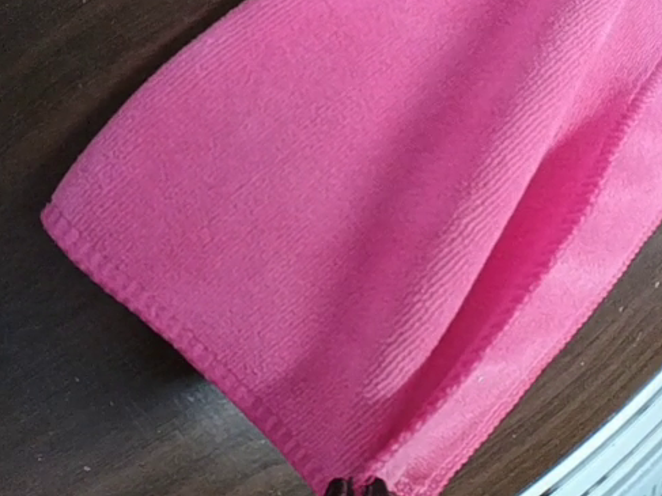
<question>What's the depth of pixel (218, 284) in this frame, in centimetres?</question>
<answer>11.6</answer>
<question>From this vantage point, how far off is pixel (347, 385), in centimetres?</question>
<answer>11.3</answer>
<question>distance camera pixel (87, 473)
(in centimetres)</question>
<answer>12.3</answer>
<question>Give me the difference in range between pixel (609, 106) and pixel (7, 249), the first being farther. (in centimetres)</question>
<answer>3.8</answer>
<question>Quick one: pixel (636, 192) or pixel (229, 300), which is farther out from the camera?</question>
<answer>pixel (636, 192)</answer>
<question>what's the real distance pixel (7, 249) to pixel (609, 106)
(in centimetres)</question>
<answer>20.2</answer>
